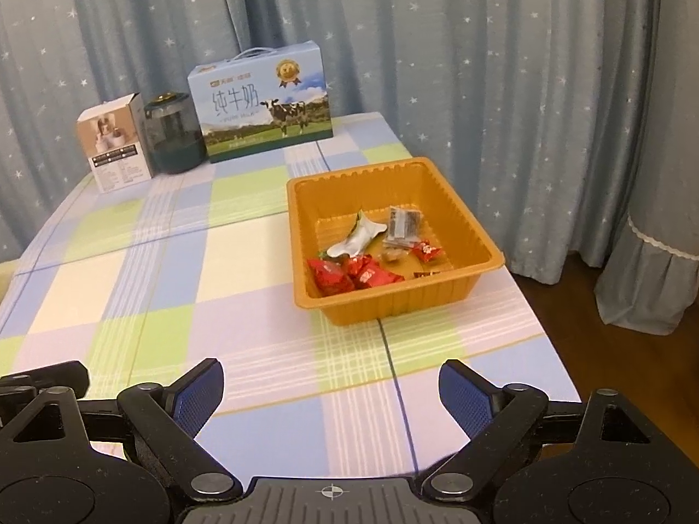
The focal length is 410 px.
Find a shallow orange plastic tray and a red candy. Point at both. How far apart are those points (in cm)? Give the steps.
Shallow orange plastic tray: at (325, 203), depth ~ 60.7 cm
Red candy: at (331, 277), depth ~ 44.2 cm
Offset in the image plane ~ 10.6 cm
Depth offset = 60.7 - 44.2 = 16.5 cm
Straight-line distance = sqrt(offset in the image plane**2 + depth offset**2) = sqrt(10.6**2 + 16.5**2) = 19.6 cm
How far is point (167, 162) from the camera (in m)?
0.825
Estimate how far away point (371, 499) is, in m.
0.054
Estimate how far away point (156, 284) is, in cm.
55.4
